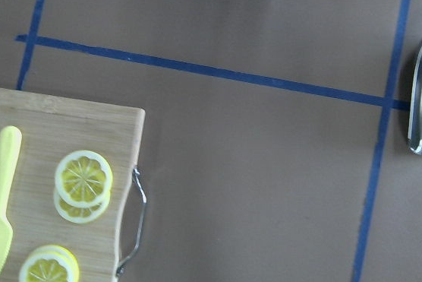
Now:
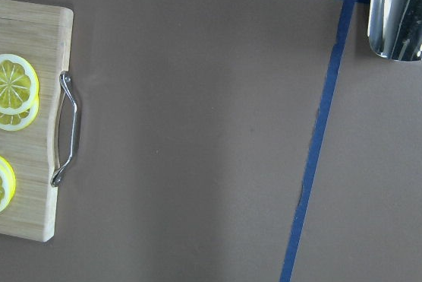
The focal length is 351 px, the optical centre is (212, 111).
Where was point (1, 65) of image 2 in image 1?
[77, 161]
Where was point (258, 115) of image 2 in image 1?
[313, 204]
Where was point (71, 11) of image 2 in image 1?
[144, 111]
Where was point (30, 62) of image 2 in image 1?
[106, 158]
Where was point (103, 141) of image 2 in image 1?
[167, 231]
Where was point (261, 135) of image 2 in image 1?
[316, 223]
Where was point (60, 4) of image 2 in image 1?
[135, 105]
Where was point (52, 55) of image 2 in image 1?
[127, 151]
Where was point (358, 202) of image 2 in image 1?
out of view
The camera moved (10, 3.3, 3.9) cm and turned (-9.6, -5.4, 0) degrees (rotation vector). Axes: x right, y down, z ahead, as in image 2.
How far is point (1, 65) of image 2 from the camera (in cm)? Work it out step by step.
In image 1: (77, 161)
Lens distortion: small
Corrected for the turn = (77, 161) rotated by (9.6, 5.4, 0) degrees = (115, 101)
Shift in x = 115 - 1 = 114 px
Pixels from centre = 115 - 212 = -97 px
Depth = (focal length * move right - pixels from centre * move ahead) / shift = (351 * 10 - (-97) * 3.9) / 114 = (3510 - (-378.3)) / 114 = 3888.3 / 114 = 34.1 cm
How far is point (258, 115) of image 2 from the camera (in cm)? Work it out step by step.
In image 1: (313, 204)
Lens distortion: small
Corrected for the turn = (313, 204) rotated by (9.6, 5.4, 0) degrees = (346, 145)
Shift in x = 346 - 258 = 88 px
Pixels from centre = 346 - 212 = 134 px
Depth = (focal length * move right - pixels from centre * move ahead) / shift = (351 * 10 - 134 * 3.9) / 88 = (3510 - 522.6) / 88 = 2987.4 / 88 = 33.9 cm
